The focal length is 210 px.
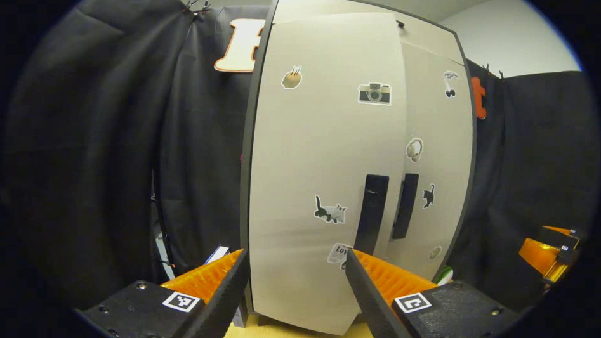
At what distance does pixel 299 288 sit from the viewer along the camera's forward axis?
0.343 m

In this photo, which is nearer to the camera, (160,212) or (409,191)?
(409,191)

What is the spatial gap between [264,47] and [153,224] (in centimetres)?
80.1

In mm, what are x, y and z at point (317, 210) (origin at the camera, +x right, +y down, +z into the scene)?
(26, 74, 309)

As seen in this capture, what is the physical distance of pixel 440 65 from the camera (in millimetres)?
307

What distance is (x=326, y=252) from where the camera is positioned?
12.24 inches

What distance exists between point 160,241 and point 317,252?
74.8cm

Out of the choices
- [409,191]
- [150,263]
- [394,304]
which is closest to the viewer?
[394,304]

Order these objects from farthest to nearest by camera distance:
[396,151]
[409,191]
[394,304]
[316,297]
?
[316,297] → [409,191] → [396,151] → [394,304]

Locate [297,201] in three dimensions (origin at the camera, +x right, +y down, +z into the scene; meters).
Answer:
(-0.004, 0.059, 0.320)

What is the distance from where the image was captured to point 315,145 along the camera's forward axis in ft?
0.989

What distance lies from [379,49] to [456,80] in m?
0.243

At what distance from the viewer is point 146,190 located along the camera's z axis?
0.576m

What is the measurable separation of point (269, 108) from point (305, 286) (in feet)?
1.259

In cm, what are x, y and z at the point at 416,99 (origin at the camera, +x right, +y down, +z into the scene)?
(21.5, -14.4, 31.1)

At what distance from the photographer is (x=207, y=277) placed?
98mm

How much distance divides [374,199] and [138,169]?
0.695 m

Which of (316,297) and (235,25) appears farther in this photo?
(235,25)

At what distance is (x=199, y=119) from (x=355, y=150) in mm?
629

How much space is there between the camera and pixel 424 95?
31.1 centimetres

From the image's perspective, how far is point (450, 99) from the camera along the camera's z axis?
0.317 m

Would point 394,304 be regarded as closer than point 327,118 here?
Yes

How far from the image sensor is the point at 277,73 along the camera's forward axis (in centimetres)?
32.0
